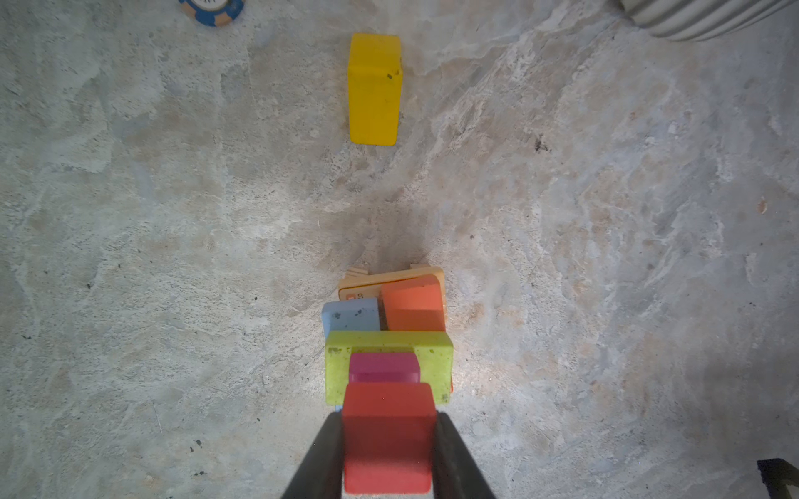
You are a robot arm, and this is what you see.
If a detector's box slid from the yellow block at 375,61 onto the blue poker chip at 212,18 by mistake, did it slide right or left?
left
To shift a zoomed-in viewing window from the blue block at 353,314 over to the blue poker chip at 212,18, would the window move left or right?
left
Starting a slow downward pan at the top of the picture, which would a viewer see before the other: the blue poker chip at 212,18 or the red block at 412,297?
the blue poker chip
